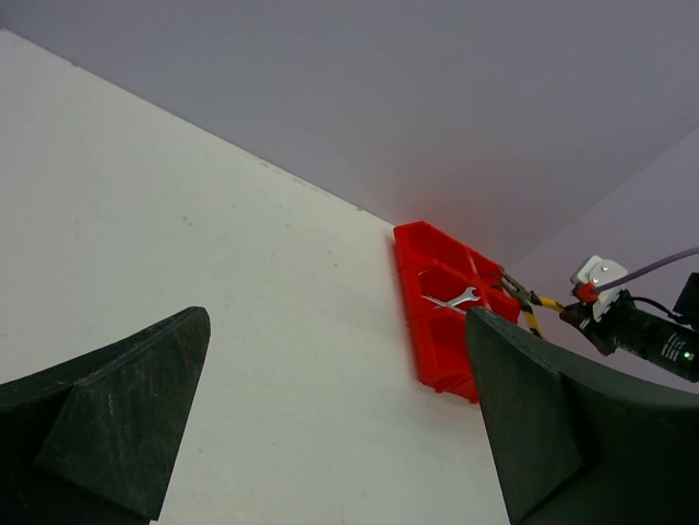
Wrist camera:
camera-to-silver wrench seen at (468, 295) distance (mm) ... 868
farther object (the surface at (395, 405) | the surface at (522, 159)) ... surface at (522, 159)
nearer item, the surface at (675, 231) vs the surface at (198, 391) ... surface at (198, 391)
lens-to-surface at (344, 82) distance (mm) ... 713
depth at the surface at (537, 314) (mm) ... 1045
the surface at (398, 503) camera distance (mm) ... 538
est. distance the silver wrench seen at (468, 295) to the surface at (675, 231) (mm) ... 447
